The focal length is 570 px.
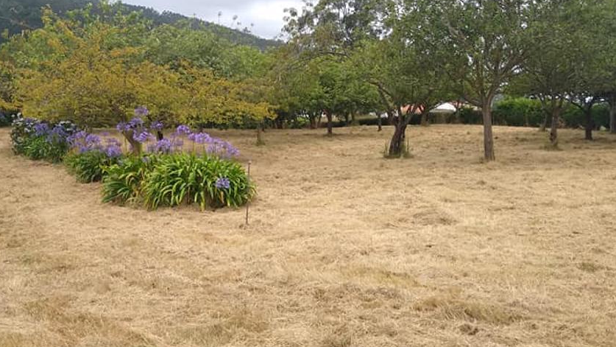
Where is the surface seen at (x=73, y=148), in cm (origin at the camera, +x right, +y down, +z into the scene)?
(-557, -59, 1306)

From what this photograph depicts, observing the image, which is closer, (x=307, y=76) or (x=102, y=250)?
(x=102, y=250)

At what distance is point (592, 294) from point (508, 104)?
30221mm

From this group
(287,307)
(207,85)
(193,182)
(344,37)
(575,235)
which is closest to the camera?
(287,307)

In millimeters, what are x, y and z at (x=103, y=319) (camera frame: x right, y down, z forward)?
(-1323, 942, 3626)

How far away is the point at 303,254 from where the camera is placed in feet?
17.6

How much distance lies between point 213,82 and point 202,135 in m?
5.34

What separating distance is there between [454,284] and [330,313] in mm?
1149

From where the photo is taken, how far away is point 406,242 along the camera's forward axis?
583 cm

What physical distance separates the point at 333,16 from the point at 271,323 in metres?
28.5

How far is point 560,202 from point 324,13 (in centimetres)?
1654

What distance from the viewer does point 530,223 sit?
22.1 ft

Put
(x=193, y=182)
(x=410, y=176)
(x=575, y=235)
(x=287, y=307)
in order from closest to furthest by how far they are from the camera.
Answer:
(x=287, y=307) < (x=575, y=235) < (x=193, y=182) < (x=410, y=176)

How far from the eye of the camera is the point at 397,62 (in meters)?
13.7

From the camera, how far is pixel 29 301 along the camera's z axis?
12.9 feet

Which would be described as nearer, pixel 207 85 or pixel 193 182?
pixel 193 182

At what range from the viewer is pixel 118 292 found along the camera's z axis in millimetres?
4237

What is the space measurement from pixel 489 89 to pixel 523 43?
205 centimetres

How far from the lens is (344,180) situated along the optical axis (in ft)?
35.9

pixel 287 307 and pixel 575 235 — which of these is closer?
pixel 287 307

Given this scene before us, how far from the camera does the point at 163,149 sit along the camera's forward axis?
9.55 meters

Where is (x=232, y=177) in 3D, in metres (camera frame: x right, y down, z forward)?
(-1.13, 0.05, 8.38)

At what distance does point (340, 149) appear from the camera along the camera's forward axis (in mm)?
18583
